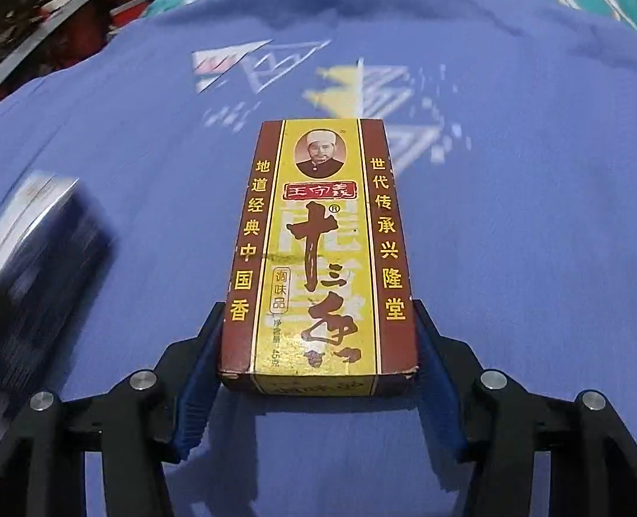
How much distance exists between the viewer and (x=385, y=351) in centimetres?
9.2

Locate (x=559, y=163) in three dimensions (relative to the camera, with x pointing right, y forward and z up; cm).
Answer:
(13.0, 15.7, 4.8)

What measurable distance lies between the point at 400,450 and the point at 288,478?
3.8 centimetres

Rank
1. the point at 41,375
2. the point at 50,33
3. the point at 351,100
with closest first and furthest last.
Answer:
the point at 41,375 < the point at 351,100 < the point at 50,33

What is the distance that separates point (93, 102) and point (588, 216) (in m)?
0.41

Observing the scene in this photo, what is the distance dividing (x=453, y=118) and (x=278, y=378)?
171 mm

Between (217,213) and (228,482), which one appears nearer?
(228,482)

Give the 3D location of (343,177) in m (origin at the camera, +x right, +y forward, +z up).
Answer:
(0.009, 0.132, 0.030)

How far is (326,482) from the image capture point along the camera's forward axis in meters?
0.10

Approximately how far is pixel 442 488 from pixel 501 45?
30.4cm

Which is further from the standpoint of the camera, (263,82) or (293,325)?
(263,82)

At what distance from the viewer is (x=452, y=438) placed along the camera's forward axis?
2.51 inches

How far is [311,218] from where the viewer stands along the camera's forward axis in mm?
123

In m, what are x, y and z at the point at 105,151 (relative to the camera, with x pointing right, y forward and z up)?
(-0.161, 0.228, 0.077)

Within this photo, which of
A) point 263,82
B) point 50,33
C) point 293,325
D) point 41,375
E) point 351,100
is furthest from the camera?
point 50,33

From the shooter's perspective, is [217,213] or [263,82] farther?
[263,82]

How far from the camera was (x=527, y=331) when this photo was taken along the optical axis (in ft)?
0.38

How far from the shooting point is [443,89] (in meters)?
0.20

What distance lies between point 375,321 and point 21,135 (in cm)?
43.4

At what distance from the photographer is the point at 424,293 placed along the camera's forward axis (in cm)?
13.4

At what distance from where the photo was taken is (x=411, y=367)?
0.09 m

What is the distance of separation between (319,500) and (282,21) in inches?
15.36

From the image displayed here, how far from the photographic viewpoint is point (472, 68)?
0.708ft
